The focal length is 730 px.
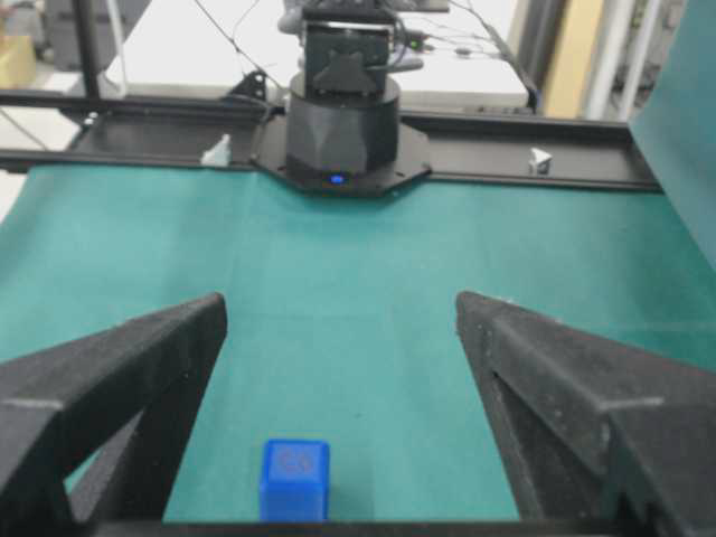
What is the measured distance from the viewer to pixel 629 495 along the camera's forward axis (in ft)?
0.267

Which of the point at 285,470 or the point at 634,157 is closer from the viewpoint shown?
the point at 285,470

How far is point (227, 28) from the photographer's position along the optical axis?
115.9 centimetres

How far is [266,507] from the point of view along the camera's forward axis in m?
0.420

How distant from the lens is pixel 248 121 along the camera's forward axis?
0.865m

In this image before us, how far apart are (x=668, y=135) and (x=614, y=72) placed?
125.9 centimetres

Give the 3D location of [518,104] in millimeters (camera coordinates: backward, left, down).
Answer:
(-1054, -240, -253)

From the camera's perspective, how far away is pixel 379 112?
2.388 ft

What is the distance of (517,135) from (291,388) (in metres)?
0.492

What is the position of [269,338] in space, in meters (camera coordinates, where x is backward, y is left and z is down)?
(-0.568, 0.065, 0.046)

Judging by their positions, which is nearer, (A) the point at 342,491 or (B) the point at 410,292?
(A) the point at 342,491

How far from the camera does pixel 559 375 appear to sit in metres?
0.100

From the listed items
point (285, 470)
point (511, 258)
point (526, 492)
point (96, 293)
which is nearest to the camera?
point (526, 492)

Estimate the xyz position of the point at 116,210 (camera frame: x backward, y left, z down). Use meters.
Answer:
(-0.693, 0.224, -0.065)

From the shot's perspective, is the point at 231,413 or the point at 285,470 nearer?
the point at 285,470

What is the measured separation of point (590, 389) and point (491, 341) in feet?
0.132

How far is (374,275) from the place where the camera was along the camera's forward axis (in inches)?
25.39

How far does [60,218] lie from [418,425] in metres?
0.392

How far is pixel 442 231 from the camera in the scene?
0.712 meters

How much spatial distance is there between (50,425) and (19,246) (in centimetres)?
61.3

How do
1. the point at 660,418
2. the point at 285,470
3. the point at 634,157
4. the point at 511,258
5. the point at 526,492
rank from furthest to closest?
1. the point at 634,157
2. the point at 511,258
3. the point at 285,470
4. the point at 526,492
5. the point at 660,418

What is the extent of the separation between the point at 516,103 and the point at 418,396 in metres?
0.649

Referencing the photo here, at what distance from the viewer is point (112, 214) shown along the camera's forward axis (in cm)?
68.9
